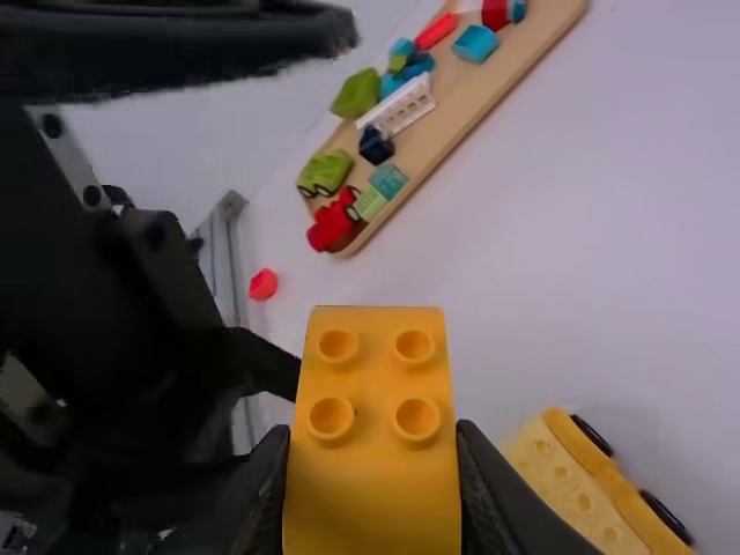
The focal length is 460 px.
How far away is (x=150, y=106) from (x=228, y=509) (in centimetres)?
80.9

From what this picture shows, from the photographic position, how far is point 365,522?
7.9 cm

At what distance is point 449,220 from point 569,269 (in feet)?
0.458

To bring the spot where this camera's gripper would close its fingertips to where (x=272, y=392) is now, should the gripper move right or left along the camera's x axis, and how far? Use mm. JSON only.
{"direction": "left", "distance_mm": 36}

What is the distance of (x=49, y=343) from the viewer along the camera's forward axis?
118 mm

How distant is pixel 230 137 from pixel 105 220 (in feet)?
2.358

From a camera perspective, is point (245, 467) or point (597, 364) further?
point (597, 364)

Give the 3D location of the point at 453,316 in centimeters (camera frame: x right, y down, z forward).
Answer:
(6.6, 2.7, 36.7)

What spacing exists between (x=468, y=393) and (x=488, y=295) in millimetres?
78

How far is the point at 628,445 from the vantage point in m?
0.239

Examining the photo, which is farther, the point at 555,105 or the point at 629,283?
the point at 555,105

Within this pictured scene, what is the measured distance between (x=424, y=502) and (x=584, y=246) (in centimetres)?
28.2

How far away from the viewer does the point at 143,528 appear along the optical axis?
12.6cm

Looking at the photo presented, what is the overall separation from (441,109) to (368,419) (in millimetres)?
504

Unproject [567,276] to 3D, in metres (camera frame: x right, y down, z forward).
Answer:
(0.135, -0.004, 0.313)

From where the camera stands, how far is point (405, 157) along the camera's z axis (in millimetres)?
529

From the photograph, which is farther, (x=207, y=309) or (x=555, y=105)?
(x=555, y=105)

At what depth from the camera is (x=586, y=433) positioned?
234 mm

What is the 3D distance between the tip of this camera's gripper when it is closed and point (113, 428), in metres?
0.089

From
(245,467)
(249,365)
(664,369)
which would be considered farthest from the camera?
(664,369)

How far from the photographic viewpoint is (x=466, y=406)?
1.043 feet

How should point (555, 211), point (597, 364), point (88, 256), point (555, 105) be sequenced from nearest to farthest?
point (88, 256) < point (597, 364) < point (555, 211) < point (555, 105)

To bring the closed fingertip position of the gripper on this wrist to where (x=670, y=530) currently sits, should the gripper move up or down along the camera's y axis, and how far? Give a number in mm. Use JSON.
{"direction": "down", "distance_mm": 70}

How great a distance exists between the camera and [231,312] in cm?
59.6

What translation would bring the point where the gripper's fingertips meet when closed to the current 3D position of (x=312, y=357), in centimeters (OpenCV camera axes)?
(-1.3, -1.9, 0.2)

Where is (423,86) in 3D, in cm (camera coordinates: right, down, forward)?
(6.2, -23.5, 53.9)

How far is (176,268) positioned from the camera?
0.470 ft
